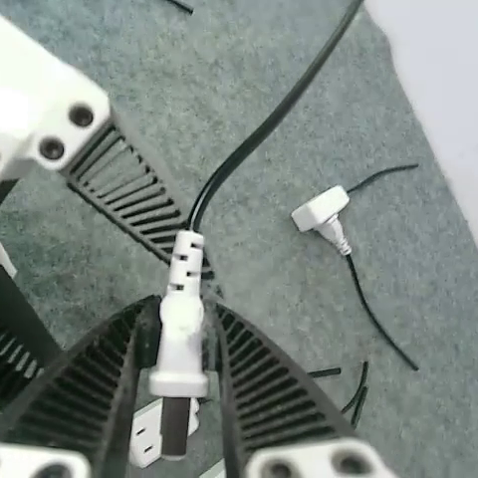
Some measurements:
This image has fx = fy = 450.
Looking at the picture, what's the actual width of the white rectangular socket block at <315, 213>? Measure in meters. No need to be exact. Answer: Approximately 0.02 m
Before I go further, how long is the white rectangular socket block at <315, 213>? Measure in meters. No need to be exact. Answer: Approximately 0.05 m
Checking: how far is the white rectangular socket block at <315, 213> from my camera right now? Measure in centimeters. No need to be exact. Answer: Approximately 38 cm
